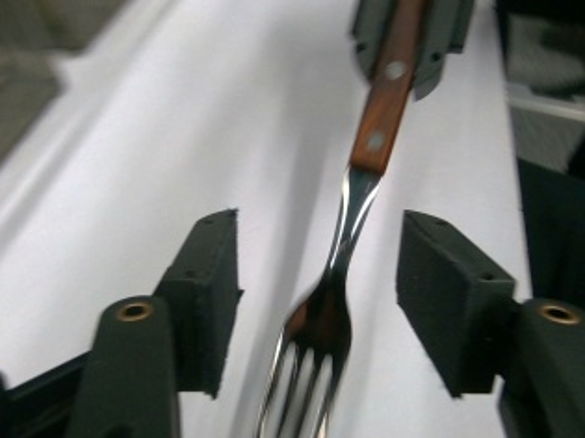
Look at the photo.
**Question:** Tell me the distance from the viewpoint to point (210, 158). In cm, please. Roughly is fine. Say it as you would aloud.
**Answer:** Twenty-one centimetres

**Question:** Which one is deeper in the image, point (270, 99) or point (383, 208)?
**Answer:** Point (270, 99)

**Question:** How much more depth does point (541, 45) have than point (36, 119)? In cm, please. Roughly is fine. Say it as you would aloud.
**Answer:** Ninety-six centimetres

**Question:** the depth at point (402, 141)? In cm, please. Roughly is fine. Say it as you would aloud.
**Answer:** Twenty-three centimetres

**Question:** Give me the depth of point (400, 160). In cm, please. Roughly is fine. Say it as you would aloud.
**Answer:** Twenty-two centimetres

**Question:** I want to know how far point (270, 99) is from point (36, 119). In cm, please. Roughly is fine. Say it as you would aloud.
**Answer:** Thirteen centimetres

